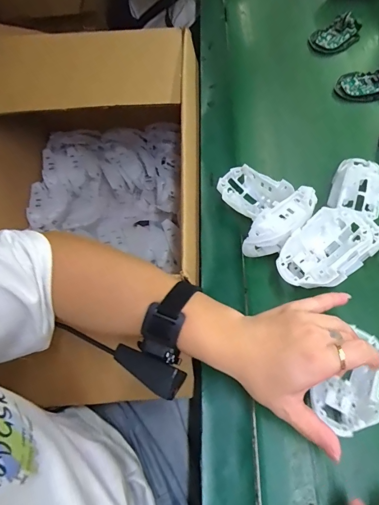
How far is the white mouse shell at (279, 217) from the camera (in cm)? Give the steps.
Endpoints: (311, 187), (247, 257)
Actual span ≈ 11.3 cm
Apparent span = √((311 - 247)² + (257 - 187)²) = 95 px
Focal length ≈ 330 px
Depth = focal length · actual span / apparent span = 330 · 11.3 / 95 = 39.3 cm
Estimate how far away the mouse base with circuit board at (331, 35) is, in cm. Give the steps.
Endpoints: (313, 51), (358, 22)
Actual span ≈ 10.3 cm
Apparent span = √((358 - 313)² + (51 - 22)²) = 54 px
Depth = focal length · actual span / apparent span = 330 · 10.3 / 54 = 62.9 cm
